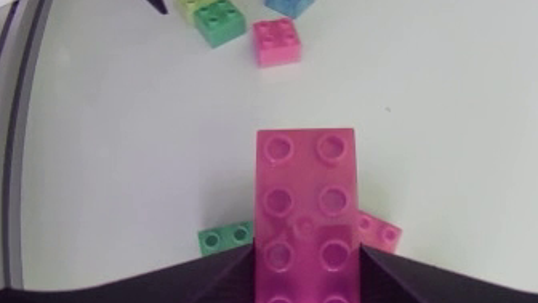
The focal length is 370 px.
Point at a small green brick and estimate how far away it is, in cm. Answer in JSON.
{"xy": [226, 236], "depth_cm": 19.1}
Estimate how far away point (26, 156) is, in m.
0.217
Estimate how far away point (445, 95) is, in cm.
27.3
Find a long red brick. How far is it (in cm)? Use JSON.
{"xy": [308, 226], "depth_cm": 10.5}
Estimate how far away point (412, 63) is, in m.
0.284
